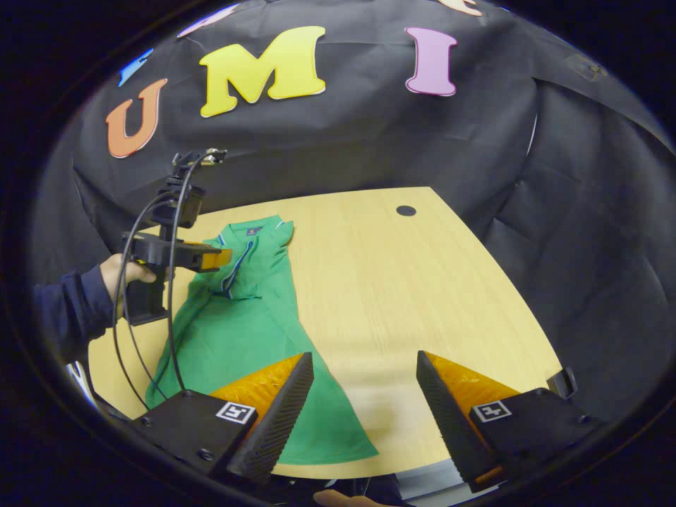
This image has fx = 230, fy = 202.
Which has the larger depth value, the surface at (361, 184) or the table at (403, 282)? -> the surface at (361, 184)
From this vantage point, how far off is the surface at (479, 203)? -> 71.9 centimetres
Can you estimate how far the surface at (275, 386) is from the table at (403, 282)? -> 32.9 centimetres
Tell me the distance between the camera and the surface at (440, 387). -> 8.7 centimetres
Need the closer of the surface at (225, 240) and the surface at (419, 200) to the camera. -> the surface at (225, 240)
what depth is the surface at (275, 386) at -> 9.7 centimetres
What's the camera depth reading for the surface at (555, 238)? -> 53.8 centimetres
